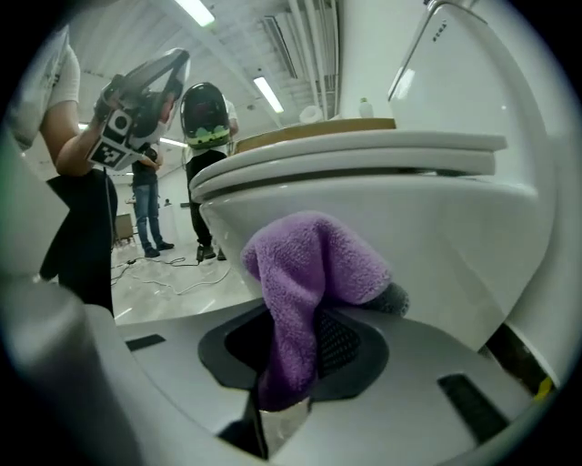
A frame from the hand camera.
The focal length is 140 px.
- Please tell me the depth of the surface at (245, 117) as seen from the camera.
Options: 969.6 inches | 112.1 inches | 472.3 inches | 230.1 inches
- 112.1 inches
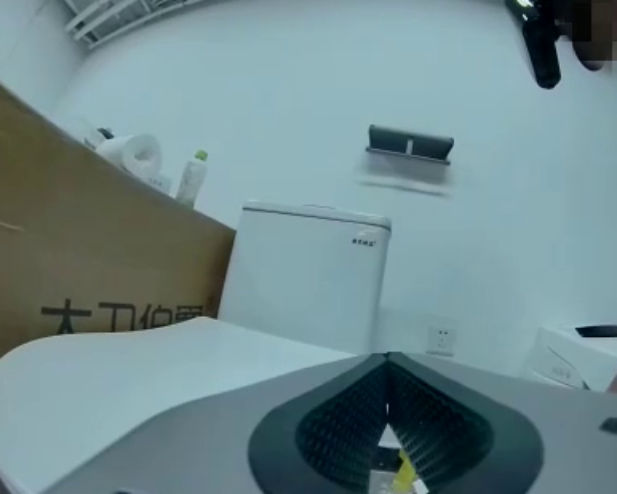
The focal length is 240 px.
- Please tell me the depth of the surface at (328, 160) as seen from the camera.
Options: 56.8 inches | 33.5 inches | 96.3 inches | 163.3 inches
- 33.5 inches
